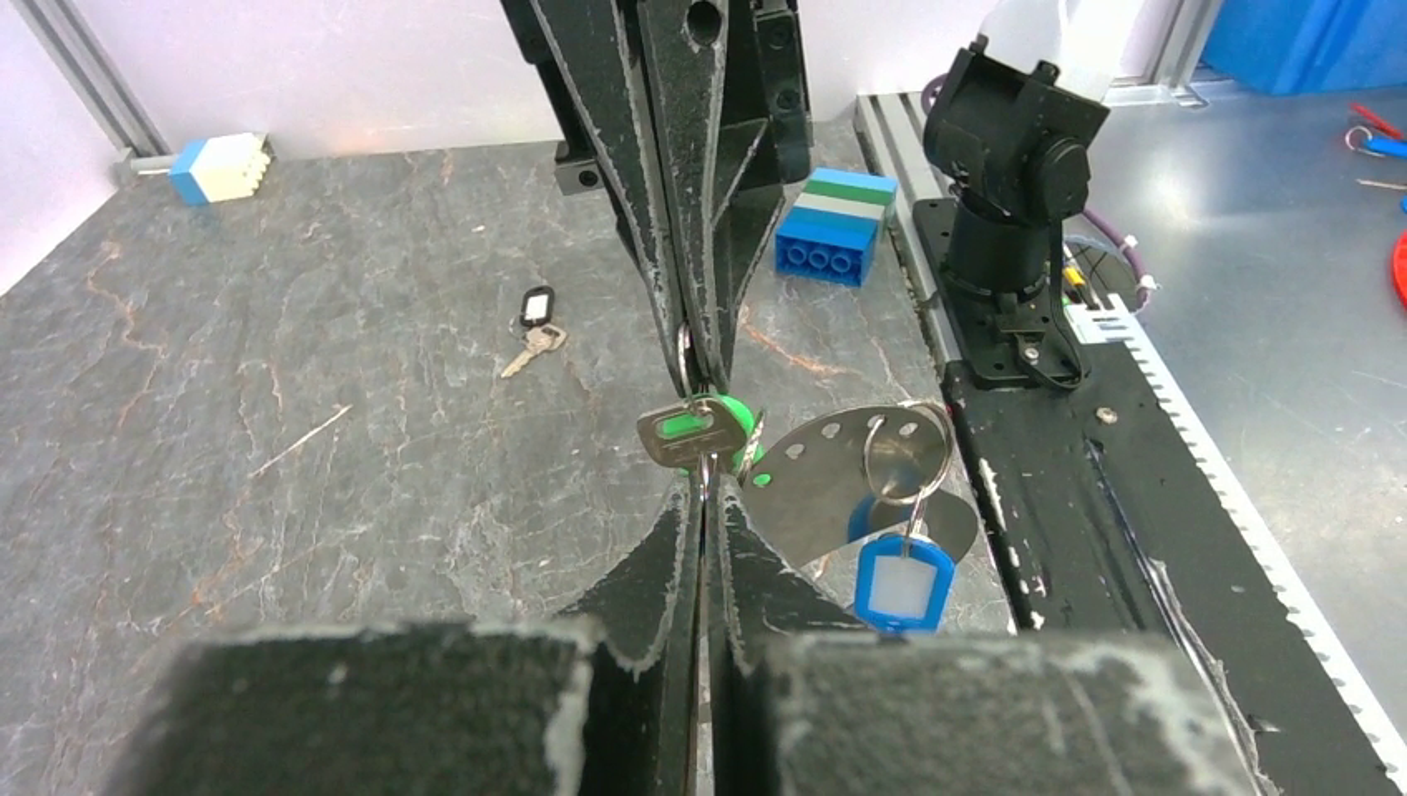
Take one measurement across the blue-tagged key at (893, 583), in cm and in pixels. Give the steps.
True span: about 2.3 cm
Edges: (856, 579), (949, 589)
Span in pixels = sqrt((949 - 856)^2 + (589 - 579)^2) = 94 px
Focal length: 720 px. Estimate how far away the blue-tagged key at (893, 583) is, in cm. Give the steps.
Distance from the camera = focal length * true span / span in pixels = 720 * 2.3 / 94 = 17.6 cm
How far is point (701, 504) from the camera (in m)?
0.128
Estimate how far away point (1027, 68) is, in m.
0.368
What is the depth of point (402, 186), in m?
0.643
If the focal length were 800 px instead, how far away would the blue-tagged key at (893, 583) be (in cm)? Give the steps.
Distance from the camera = focal length * true span / span in pixels = 800 * 2.3 / 94 = 19.6 cm
